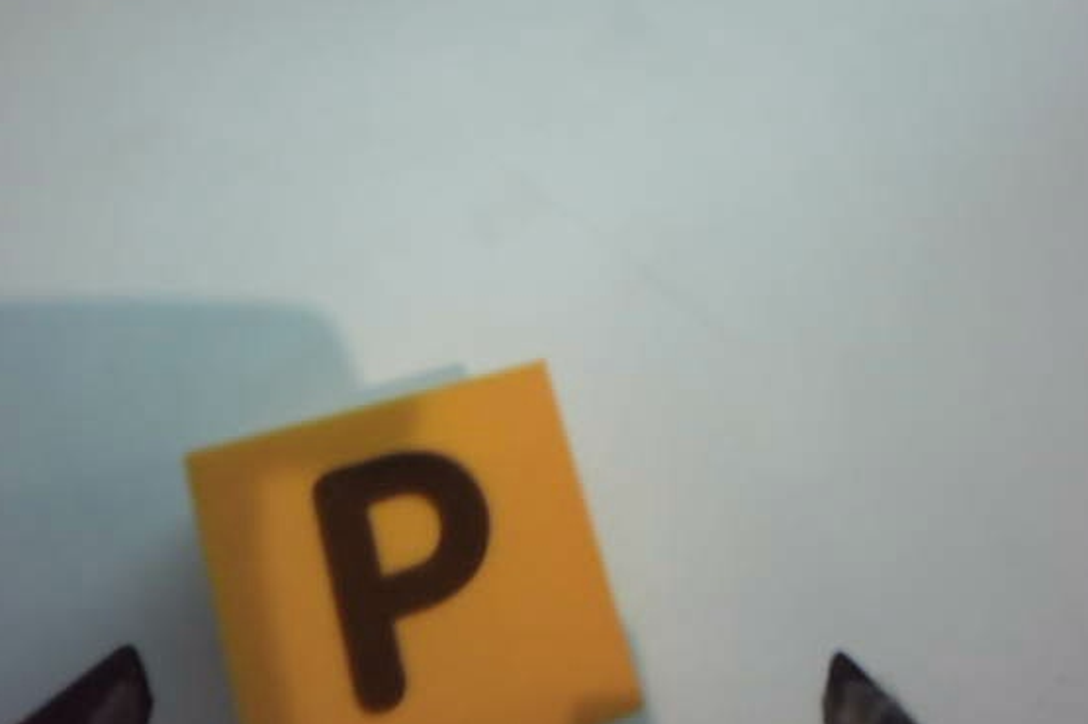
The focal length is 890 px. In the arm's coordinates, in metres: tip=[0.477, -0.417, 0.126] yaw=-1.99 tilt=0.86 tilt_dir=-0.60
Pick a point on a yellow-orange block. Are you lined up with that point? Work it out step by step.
Yellow-orange block: pixel (417, 584)
Spot straight below the gripper: (460, 677)
Gap right in the image: about -0.007 m
Gap up in the image: about 0.011 m
Image right, in the arm's axes = (cos(yaw), sin(yaw)) = (cos(-1.99), sin(-1.99)) = (-0.407, -0.913)
Image up, in the arm's axes = (-sin(yaw), cos(yaw)) = (0.913, -0.407)
Move = gap right * image right + gap up * image up = -0.007 * (-0.407, -0.913) + 0.011 * (0.913, -0.407) = (0.013, 0.002) m
Goal = tip + move = (0.477, -0.417) + (0.013, 0.002) = (0.490, -0.415) m
Distance to move = sqrt(0.013^2 + 0.002^2) = 0.013 m
Lined up (within 0.02 m)? 0.013 < 0.02, so yes
